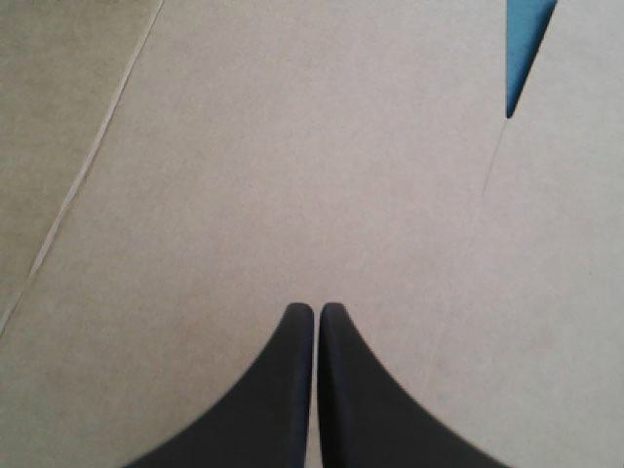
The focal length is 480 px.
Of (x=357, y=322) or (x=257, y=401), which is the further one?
(x=357, y=322)

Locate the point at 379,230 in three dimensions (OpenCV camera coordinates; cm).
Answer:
(3.4, 0.9, 23.4)

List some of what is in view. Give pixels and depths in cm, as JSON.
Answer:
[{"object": "lid", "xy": [293, 146], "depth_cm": 23.6}, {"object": "notch", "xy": [527, 50], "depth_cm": 25.6}]

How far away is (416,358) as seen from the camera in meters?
0.224

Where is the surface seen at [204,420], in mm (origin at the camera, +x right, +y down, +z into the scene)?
(-15, 30, 70)

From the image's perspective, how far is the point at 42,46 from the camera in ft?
0.764

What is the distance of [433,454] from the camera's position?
62 millimetres

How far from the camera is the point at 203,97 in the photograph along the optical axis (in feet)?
0.775

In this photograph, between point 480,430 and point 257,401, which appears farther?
point 480,430

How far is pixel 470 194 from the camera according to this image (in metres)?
0.241

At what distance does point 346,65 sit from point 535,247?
0.131 meters

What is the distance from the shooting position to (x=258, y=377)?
0.275 ft

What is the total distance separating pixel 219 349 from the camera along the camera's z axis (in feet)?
0.711

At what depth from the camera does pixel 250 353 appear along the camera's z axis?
21.7cm

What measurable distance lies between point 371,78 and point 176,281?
139 mm

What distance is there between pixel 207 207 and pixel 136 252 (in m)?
0.037

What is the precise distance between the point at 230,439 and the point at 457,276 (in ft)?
0.614

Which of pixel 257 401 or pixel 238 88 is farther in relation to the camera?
pixel 238 88
